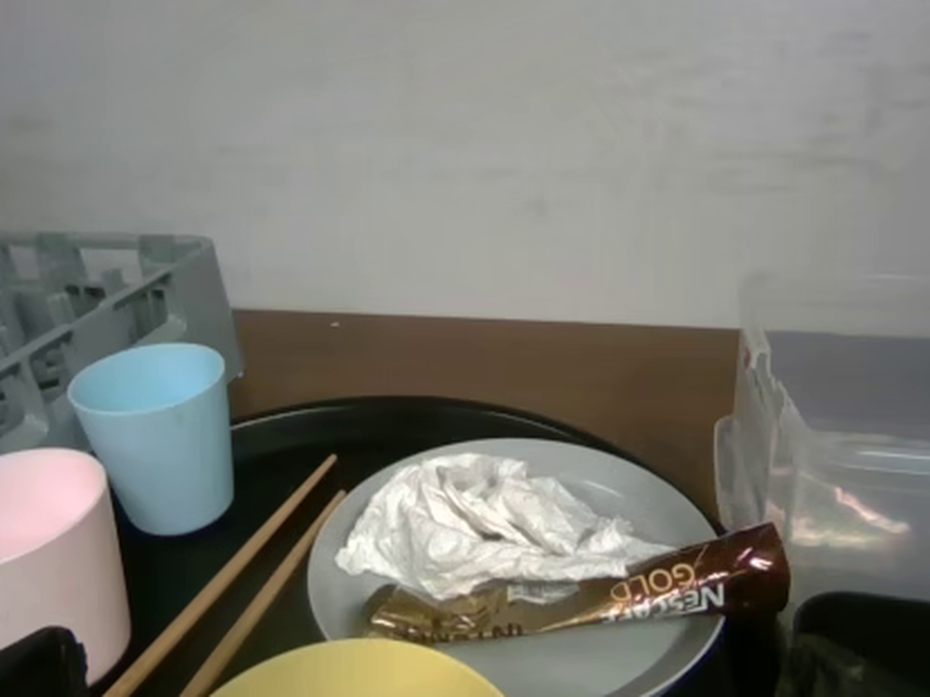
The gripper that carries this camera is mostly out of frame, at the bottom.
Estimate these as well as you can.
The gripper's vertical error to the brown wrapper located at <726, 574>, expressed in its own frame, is 10.1 centimetres down.
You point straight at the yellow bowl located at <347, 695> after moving 2.9 centimetres to the left and 12.8 centimetres down.
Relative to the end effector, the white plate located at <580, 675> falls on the right.
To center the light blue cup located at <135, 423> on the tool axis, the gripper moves 13.5 centimetres to the left and 7.6 centimetres down.
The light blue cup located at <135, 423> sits 27.4 centimetres from the gripper's fingertips.
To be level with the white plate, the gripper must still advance 15.0 centimetres.
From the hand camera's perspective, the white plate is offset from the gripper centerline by 15.0 centimetres down.
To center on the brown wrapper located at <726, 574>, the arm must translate right.
